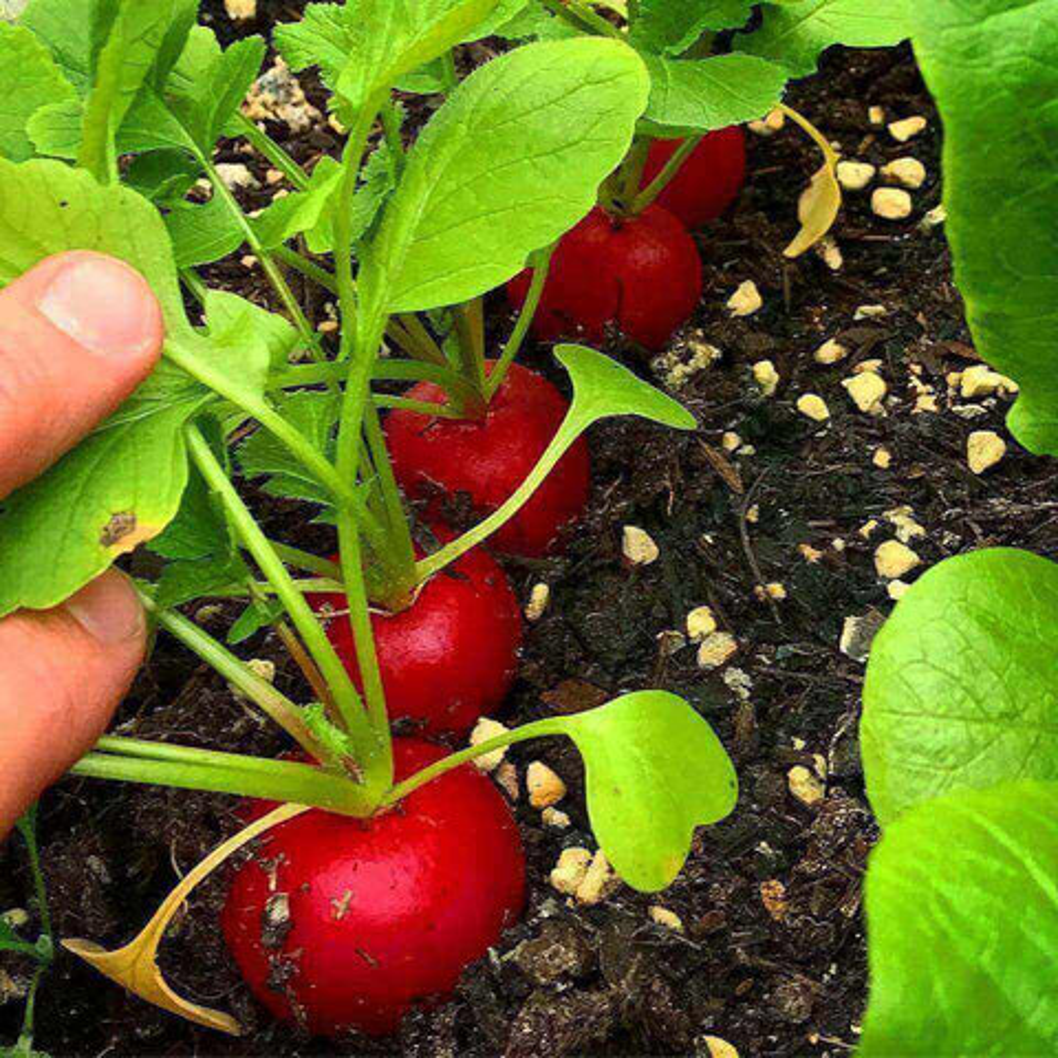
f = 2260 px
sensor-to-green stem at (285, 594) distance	23.4 cm
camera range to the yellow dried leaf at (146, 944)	24.3 cm
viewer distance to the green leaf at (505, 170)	23.3 cm
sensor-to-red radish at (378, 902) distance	24.9 cm
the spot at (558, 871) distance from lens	26.9 cm
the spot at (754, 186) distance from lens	34.7 cm
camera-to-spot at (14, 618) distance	21.8 cm
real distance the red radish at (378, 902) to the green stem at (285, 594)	3.9 cm
